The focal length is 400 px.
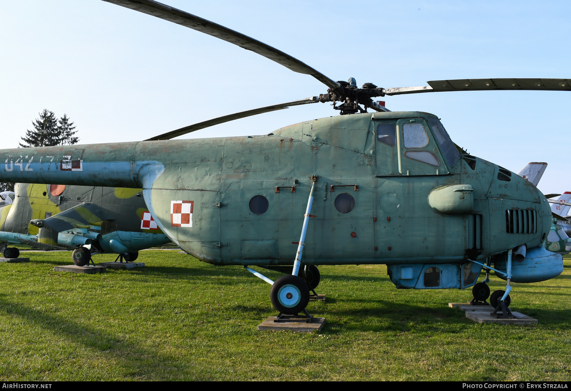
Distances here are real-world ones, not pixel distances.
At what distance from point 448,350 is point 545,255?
3.66m

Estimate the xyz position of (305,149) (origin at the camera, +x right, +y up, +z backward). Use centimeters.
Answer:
(39, 92, -802)

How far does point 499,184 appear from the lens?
7.89 metres

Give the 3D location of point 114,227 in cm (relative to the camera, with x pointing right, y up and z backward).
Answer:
(-624, -117, -1477)

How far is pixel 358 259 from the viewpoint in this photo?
7688 millimetres

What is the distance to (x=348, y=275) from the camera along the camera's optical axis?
1494 cm

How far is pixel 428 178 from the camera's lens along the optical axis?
25.2 ft

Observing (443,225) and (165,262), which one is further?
(165,262)

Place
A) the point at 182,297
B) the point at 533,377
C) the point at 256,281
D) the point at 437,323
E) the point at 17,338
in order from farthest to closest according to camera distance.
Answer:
the point at 256,281
the point at 182,297
the point at 437,323
the point at 17,338
the point at 533,377

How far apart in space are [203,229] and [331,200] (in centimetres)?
257

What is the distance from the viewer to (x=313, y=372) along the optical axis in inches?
195

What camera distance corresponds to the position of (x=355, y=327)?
7246 millimetres

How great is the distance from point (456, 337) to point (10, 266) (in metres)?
15.3

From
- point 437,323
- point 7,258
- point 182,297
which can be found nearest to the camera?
point 437,323

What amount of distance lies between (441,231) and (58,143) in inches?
2248

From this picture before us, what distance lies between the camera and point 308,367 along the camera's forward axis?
202 inches

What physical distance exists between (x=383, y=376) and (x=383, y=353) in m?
0.91

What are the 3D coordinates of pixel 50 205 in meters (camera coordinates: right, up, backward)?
(-8.98, -0.39, -15.43)

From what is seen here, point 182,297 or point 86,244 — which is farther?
point 86,244

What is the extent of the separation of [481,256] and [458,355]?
2.67m

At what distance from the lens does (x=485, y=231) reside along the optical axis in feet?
25.1

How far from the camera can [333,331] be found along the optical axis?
700 cm

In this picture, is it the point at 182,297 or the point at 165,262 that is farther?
the point at 165,262
